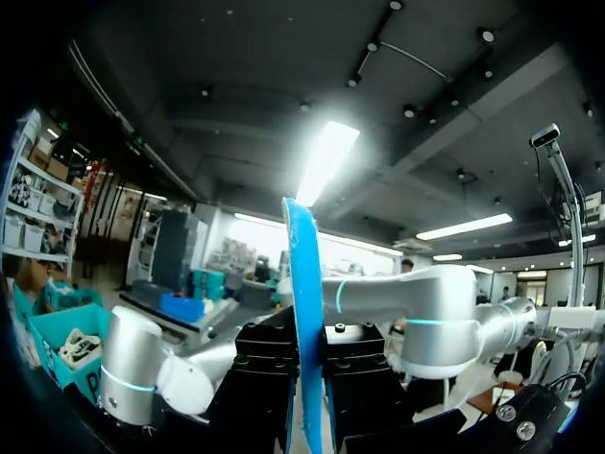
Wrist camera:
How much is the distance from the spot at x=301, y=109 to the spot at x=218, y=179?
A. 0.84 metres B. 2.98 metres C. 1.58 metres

B.

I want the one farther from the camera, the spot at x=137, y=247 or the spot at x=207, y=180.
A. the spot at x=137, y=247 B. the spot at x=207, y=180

B.

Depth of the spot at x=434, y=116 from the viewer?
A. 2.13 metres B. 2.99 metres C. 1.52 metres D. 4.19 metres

C.

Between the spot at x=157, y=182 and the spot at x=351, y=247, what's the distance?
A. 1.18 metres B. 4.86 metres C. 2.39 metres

B.

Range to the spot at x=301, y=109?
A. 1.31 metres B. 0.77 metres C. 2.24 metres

C.

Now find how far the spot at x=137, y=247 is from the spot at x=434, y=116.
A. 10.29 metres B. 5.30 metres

B.

